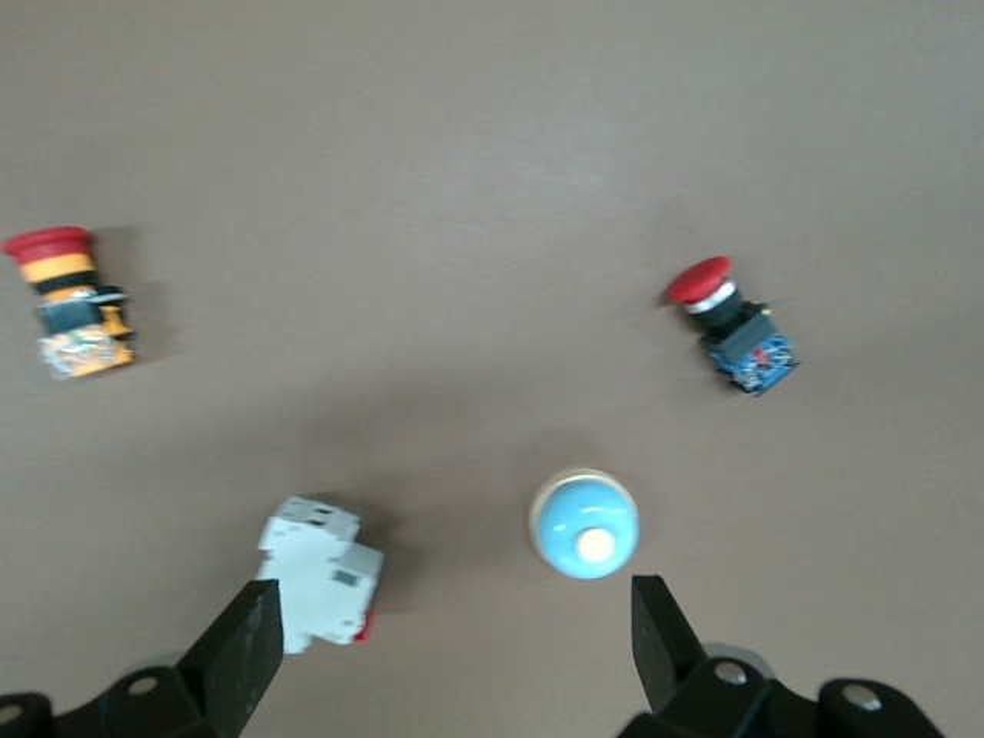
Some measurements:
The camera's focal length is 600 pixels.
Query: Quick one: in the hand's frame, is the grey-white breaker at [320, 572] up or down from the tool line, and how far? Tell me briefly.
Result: It's 7.2 centimetres down.
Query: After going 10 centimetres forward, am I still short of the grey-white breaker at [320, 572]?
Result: Yes.
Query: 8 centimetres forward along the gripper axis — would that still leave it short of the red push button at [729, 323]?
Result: Yes.
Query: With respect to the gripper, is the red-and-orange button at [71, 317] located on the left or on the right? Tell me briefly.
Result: Going by the photo, left.
